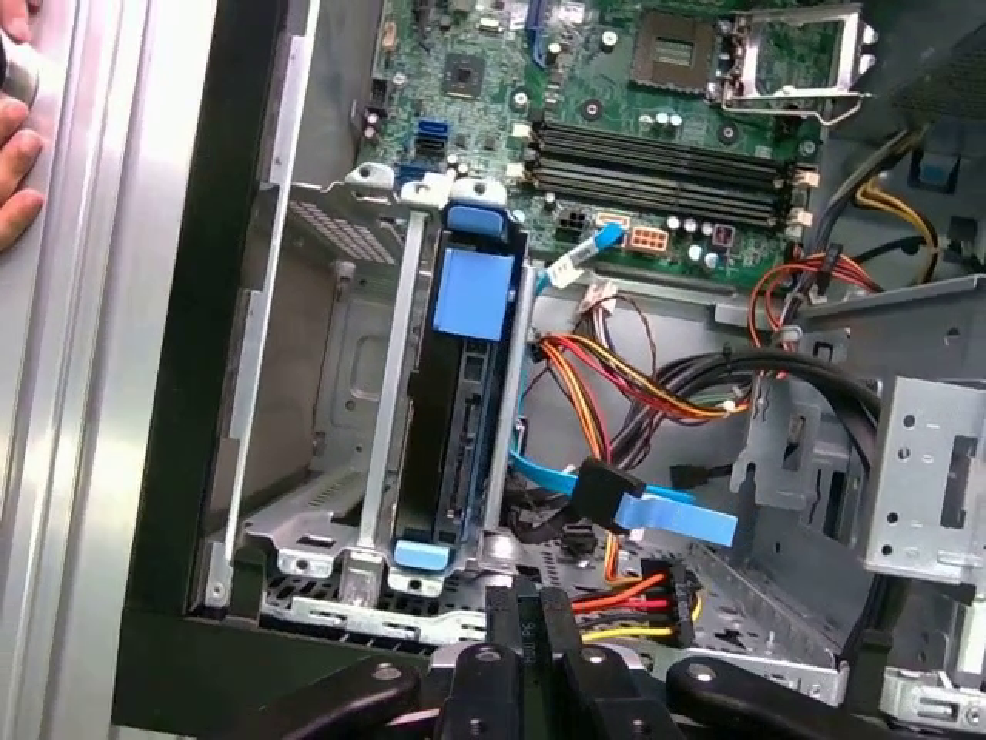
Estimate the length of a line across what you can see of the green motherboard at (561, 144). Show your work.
Physical size ~ 24.7 cm
Endpoints: (362, 144), (820, 144)
Apparent size = 820 - 362 = 458 px
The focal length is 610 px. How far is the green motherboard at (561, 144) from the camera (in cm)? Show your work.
Depth = focal length * physical size / apparent size = 610 * 24.7 / 458 = 32.9 cm
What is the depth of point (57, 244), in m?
0.348
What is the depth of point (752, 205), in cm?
32.1
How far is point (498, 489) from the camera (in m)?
0.200
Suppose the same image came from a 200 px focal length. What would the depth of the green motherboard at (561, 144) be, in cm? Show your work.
Depth = focal length * physical size / apparent size = 200 * 24.7 / 458 = 10.8 cm
